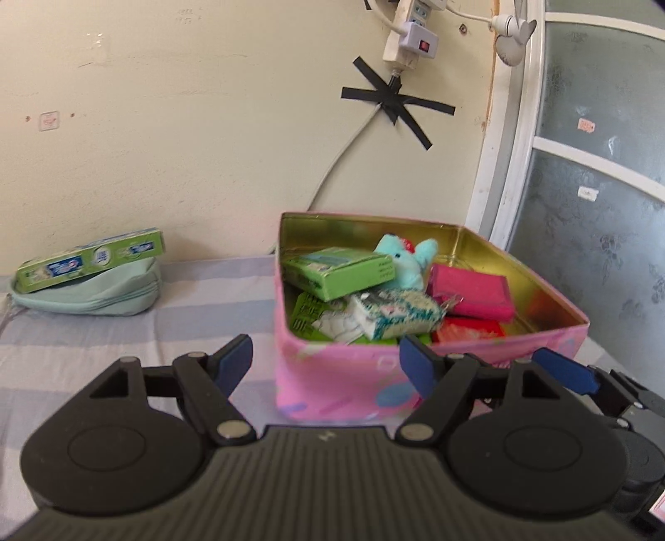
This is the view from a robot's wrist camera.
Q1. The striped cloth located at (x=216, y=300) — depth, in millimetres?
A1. 323

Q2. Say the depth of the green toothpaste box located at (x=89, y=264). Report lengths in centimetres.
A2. 27.7

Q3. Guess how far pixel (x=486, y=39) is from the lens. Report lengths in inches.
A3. 16.8

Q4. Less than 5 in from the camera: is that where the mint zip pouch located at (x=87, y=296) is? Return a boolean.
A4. false

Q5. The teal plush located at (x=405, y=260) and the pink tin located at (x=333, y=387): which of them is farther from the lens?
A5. teal plush

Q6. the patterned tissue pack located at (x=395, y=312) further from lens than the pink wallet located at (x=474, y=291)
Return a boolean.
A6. false

